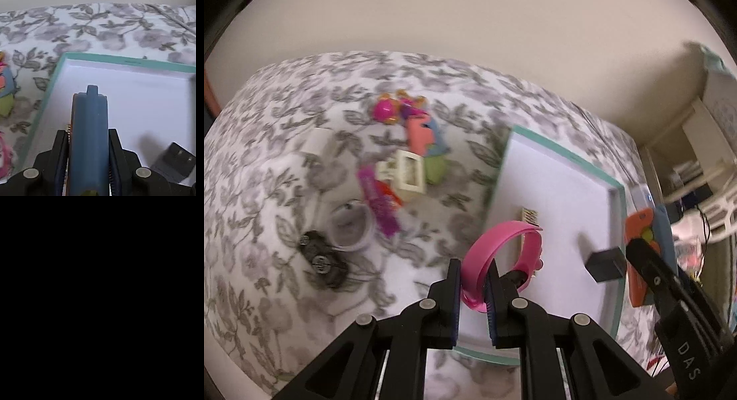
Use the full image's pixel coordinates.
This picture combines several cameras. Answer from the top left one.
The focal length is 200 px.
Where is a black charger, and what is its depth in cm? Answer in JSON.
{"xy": [176, 161], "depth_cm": 18.2}
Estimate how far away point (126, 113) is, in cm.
28.1
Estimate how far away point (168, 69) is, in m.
0.300
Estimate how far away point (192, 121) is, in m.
0.255
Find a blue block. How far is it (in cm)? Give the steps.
Location: (89, 140)
Edge pixels: (69, 147), (109, 149)
Size in pixels = √((109 - 69)² + (149 - 147)²) = 40 px
Actual size ≈ 2.1 cm
Depth = focal length · actual size / size in pixels = 200 · 2.1 / 40 = 10.5 cm
